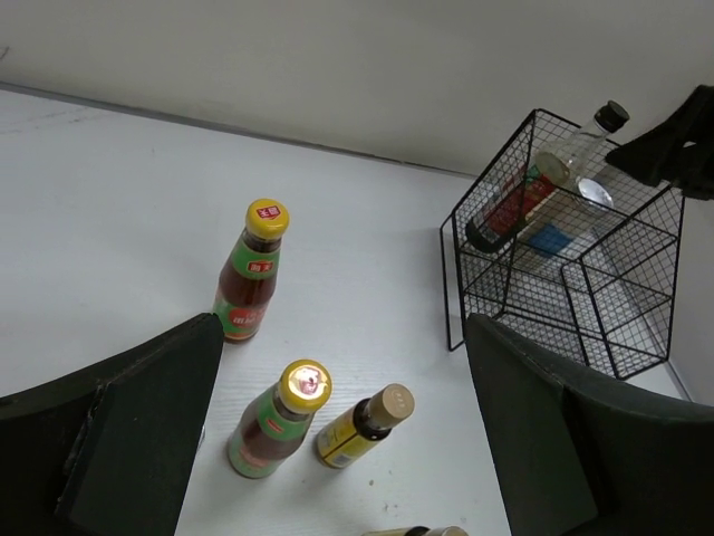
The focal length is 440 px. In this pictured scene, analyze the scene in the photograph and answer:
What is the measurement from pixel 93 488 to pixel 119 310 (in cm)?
40.7

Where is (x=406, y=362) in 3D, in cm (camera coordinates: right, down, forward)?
(5.7, 10.8, 53.4)

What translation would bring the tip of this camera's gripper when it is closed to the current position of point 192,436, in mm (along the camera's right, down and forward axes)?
(-41, 29, -27)

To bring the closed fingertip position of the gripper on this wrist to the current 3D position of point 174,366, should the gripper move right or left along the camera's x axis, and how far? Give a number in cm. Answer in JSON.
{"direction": "left", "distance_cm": 4.1}

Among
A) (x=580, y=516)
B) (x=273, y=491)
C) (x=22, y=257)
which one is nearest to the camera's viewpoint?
(x=580, y=516)

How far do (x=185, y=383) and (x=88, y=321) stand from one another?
371 millimetres

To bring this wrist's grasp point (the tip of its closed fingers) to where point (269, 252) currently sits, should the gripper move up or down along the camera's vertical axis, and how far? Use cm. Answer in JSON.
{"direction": "up", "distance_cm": 3.3}

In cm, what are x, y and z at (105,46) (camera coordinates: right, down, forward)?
(-31.0, -27.8, 52.7)

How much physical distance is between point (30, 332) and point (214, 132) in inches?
13.96

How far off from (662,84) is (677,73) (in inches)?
0.98

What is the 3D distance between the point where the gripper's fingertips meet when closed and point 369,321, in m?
0.400

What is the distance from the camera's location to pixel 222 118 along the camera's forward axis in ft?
2.096

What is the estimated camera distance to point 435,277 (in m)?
0.633

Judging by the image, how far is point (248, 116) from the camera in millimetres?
646

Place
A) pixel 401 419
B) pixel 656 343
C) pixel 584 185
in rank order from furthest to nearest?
1. pixel 656 343
2. pixel 584 185
3. pixel 401 419

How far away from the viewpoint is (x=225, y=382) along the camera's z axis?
438mm

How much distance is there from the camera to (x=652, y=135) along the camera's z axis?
1.462 ft

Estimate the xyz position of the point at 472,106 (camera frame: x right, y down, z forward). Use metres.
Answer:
(0.185, -0.274, 0.712)

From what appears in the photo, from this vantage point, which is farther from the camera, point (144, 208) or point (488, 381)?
point (144, 208)

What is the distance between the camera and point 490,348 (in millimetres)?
122

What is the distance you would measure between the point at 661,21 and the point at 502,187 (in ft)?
1.230

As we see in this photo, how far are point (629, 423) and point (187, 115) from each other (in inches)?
26.73

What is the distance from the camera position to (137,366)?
95 millimetres

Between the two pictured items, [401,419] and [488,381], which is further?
[401,419]

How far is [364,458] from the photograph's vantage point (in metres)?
0.449

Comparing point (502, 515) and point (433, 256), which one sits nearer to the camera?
point (502, 515)

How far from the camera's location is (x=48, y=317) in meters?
0.407
